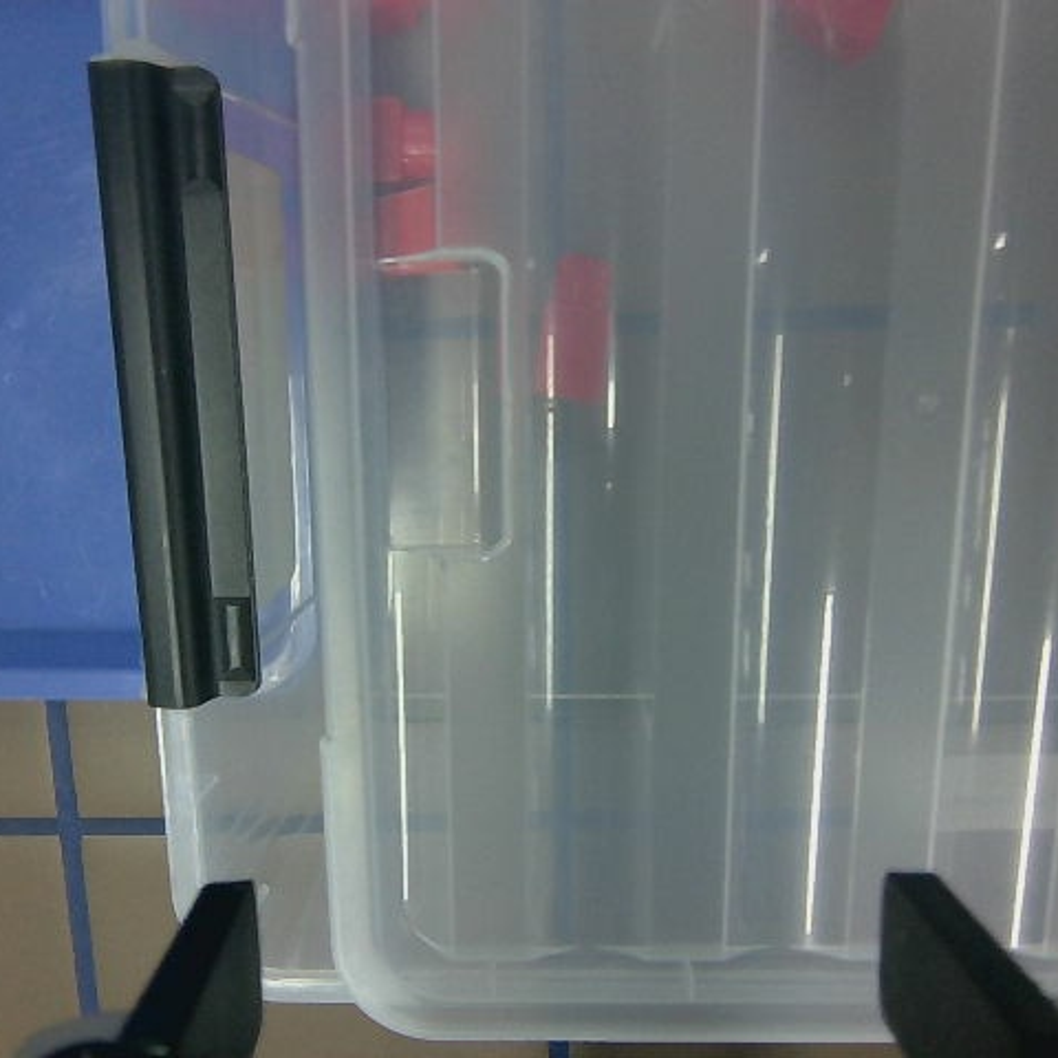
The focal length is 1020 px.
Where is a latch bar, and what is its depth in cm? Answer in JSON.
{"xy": [179, 397], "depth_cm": 28.5}
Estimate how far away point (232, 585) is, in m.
0.300
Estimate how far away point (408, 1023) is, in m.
0.314
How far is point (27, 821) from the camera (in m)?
0.505
